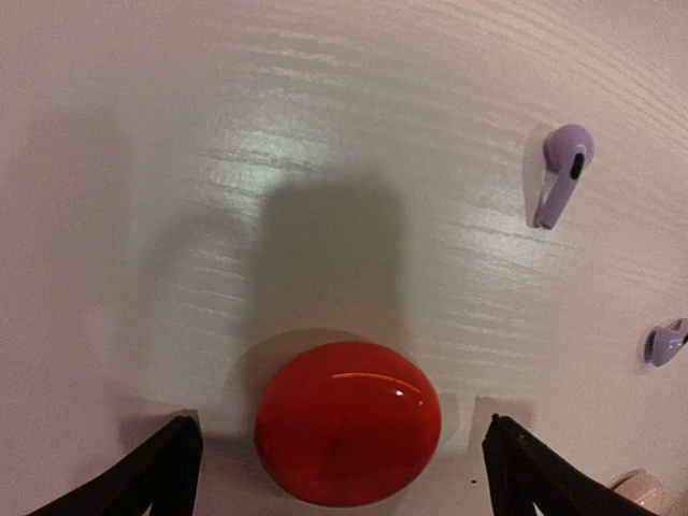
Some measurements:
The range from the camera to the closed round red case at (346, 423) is 8 cm.
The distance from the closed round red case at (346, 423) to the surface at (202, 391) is 4 cm.
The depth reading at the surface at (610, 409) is 11 cm.
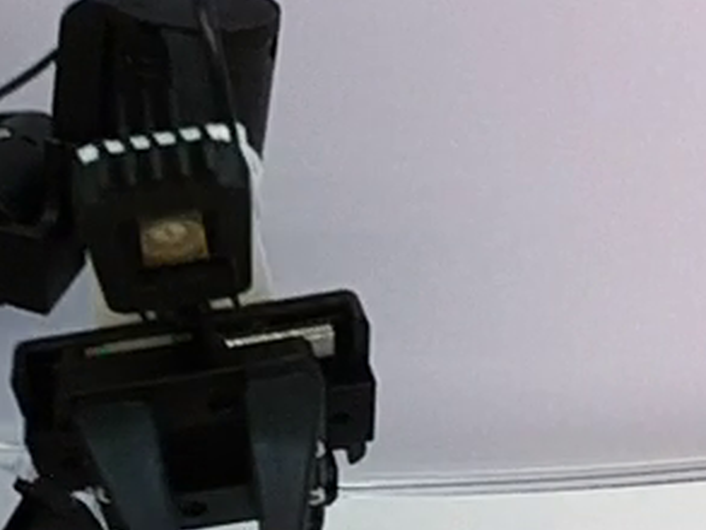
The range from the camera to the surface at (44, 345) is 22 cm.
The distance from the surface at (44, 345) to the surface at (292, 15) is 35 cm.
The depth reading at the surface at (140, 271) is 17 cm.
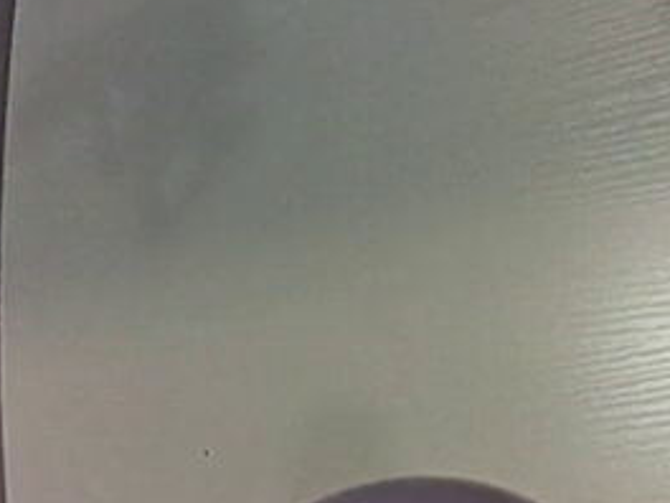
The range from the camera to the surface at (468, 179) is 40 cm.
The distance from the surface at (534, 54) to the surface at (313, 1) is 14 cm.
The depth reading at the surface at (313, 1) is 47 cm.
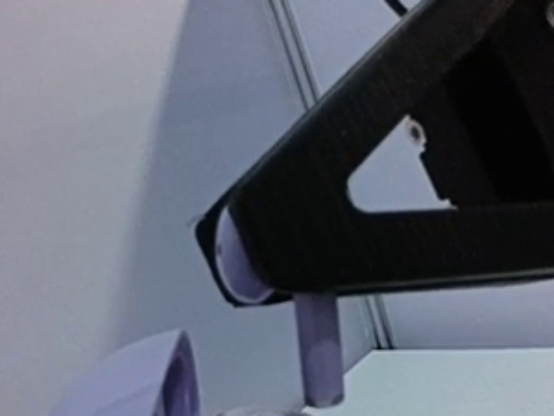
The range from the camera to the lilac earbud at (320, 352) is 9 cm.
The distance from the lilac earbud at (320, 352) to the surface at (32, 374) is 66 cm.
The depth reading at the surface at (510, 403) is 76 cm.
